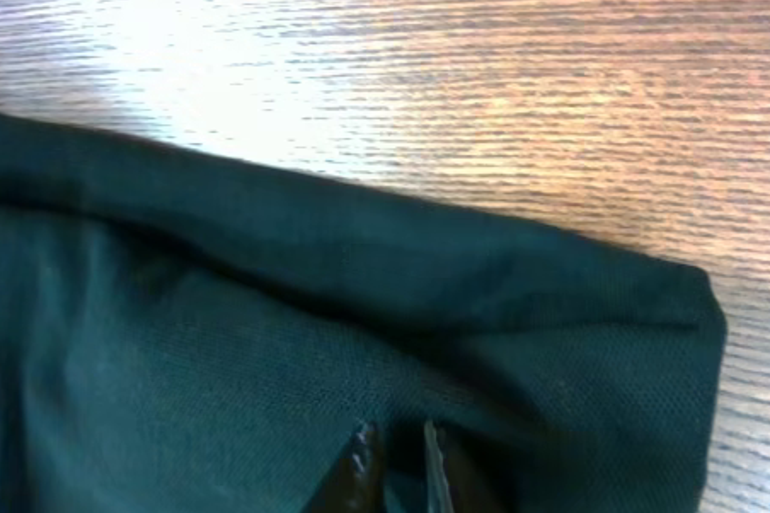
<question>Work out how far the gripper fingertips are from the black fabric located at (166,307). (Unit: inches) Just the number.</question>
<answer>3.1</answer>
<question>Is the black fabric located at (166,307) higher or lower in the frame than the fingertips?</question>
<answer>higher</answer>
